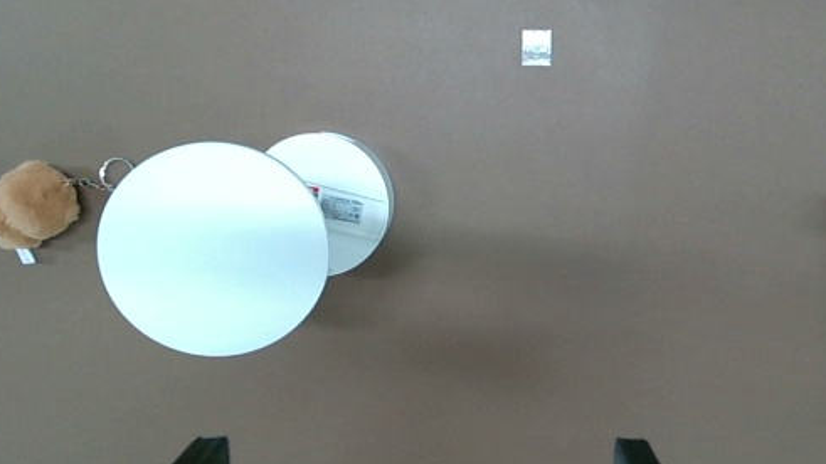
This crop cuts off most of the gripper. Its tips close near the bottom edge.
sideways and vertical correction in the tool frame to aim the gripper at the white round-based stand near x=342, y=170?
Move the gripper 8.8 cm to the left and 6.0 cm up.
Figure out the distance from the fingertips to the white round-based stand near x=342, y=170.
Something like 38.0 cm.
